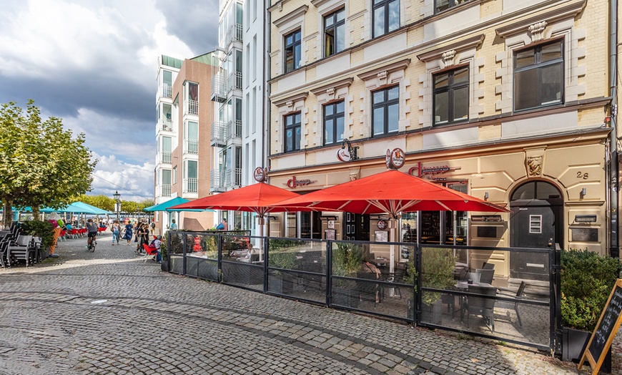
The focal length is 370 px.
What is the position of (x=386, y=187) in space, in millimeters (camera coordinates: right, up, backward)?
(1365, -6, -6723)

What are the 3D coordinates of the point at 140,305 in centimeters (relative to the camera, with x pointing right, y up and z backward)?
(-348, -241, -757)

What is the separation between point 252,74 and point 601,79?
53.1 ft

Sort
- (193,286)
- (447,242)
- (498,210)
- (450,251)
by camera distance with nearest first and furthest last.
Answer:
(450,251)
(498,210)
(193,286)
(447,242)

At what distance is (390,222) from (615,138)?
5705 millimetres

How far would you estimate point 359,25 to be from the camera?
14031 millimetres

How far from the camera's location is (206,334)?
5781mm

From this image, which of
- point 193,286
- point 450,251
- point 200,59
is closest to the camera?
point 450,251

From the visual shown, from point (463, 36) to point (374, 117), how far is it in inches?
154

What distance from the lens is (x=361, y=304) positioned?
6891 millimetres

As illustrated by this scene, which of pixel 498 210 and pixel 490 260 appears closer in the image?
pixel 490 260

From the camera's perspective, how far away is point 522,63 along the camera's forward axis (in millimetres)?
10156

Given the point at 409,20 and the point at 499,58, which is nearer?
the point at 499,58

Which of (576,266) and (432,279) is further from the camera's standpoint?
(432,279)

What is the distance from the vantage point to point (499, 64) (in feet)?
34.3

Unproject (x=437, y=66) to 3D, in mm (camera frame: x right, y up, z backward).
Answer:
(4017, 3813, -11758)

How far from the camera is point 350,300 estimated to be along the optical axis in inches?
277

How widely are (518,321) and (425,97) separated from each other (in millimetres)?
8300

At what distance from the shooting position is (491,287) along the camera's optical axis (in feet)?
18.1

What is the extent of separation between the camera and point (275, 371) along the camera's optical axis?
4496mm

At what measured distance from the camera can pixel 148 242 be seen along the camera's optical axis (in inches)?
798

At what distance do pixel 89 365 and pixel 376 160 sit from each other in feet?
34.3

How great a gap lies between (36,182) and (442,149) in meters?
14.1
